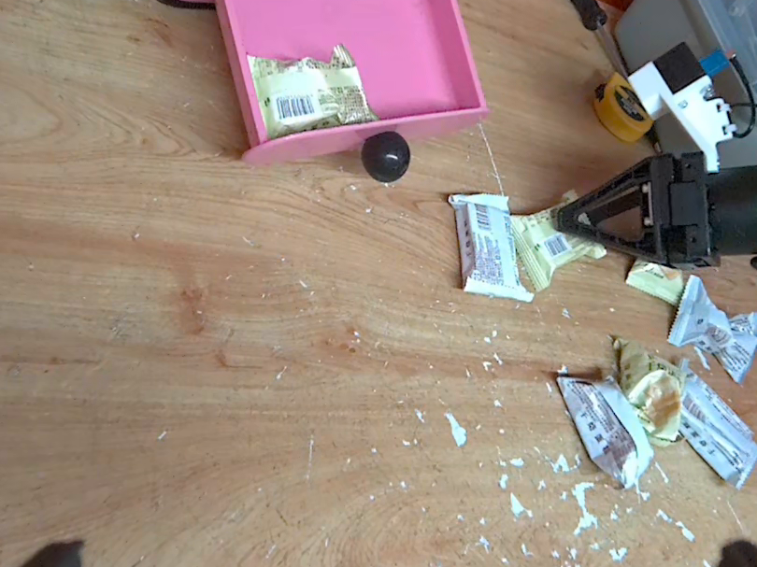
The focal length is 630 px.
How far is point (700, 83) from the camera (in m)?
0.443
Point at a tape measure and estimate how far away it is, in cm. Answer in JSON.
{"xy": [621, 113], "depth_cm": 58.7}
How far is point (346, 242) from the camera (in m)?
0.394
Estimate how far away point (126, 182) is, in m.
0.344
